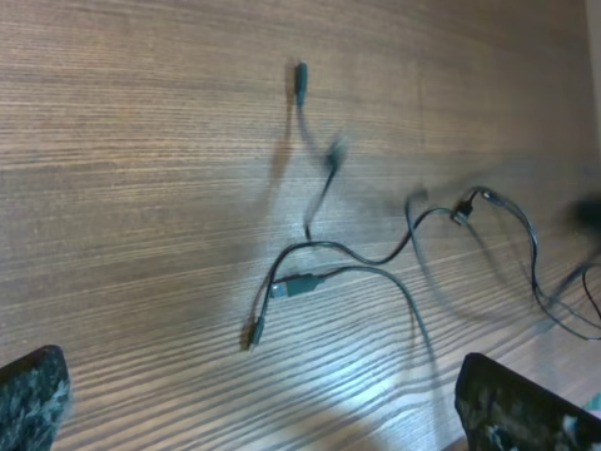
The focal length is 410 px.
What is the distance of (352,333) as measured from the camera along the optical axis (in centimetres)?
38.1

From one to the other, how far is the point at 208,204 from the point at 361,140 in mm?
174

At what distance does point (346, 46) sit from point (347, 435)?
0.363m

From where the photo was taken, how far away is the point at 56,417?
87 mm

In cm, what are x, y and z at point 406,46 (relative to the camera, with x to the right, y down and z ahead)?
(11.3, -19.2, 44.6)

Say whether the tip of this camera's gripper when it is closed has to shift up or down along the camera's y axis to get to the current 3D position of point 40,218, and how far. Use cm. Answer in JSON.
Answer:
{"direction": "up", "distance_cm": 3.8}

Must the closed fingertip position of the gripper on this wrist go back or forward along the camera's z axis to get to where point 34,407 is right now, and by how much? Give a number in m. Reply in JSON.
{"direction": "back", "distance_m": 0.017}

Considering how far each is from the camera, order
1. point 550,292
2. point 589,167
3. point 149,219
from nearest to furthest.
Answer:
point 149,219 → point 550,292 → point 589,167

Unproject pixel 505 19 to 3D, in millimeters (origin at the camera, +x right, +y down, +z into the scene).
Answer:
(278, -281, 573)

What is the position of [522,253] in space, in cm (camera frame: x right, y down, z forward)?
(30.0, 3.8, 57.4)

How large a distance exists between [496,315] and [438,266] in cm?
13.3

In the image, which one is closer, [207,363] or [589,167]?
[207,363]

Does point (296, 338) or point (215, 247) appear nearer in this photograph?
point (215, 247)

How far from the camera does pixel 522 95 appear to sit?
23.31 inches

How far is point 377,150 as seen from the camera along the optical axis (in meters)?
0.412

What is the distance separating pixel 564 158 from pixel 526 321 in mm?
270

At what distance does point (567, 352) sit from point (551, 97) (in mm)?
388

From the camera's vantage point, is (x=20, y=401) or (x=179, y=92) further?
(x=179, y=92)

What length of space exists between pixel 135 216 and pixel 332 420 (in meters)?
0.247

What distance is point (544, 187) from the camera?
0.618m

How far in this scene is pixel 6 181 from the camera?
0.224 metres

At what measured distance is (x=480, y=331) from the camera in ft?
1.658

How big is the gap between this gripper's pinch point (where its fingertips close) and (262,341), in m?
0.237

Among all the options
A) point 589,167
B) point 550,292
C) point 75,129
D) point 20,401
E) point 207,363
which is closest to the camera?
point 20,401

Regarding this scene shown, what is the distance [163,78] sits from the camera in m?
0.283

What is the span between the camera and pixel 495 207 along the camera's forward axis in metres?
0.538

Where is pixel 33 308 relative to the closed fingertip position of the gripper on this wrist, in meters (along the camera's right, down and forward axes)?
(-0.151, 0.016, 0.134)
